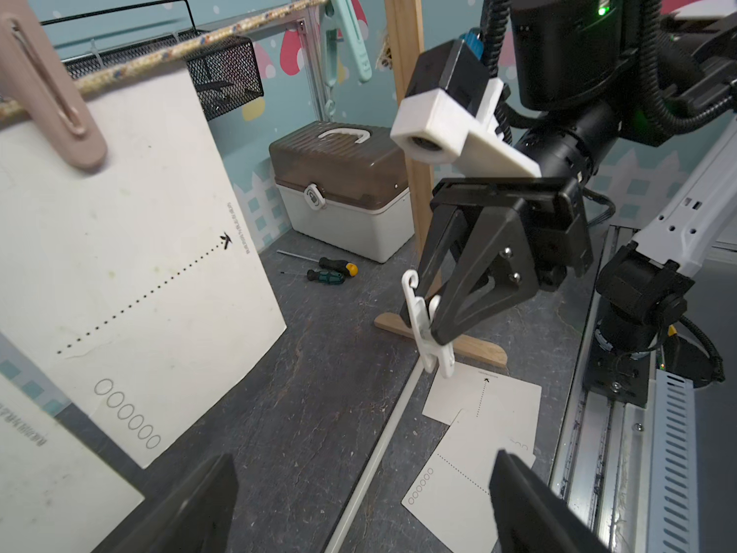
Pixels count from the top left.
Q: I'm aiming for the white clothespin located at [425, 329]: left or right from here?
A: Right.
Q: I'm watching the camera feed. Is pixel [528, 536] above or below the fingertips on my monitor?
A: Below.
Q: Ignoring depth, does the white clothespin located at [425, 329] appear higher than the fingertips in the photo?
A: Yes.
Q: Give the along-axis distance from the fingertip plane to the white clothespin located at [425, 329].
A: Roughly 99 mm.
